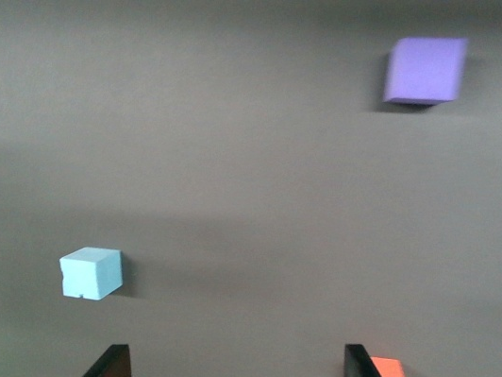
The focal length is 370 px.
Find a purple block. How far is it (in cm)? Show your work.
Pixel: (425, 65)
Edge pixels: (424, 103), (427, 38)
Span in pixels = √((427 − 424)² + (103 − 38)²) = 65 px
Real span ≈ 6.5 cm
Depth = focal length × real span ÷ span in pixels = 370 × 6.5 ÷ 65 = 37.0 cm
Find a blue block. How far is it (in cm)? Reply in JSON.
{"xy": [92, 269], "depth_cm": 52.7}
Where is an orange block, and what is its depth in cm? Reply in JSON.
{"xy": [389, 368], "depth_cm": 51.2}
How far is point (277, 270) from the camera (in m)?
0.531
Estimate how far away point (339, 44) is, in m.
0.444
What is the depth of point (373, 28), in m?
0.433
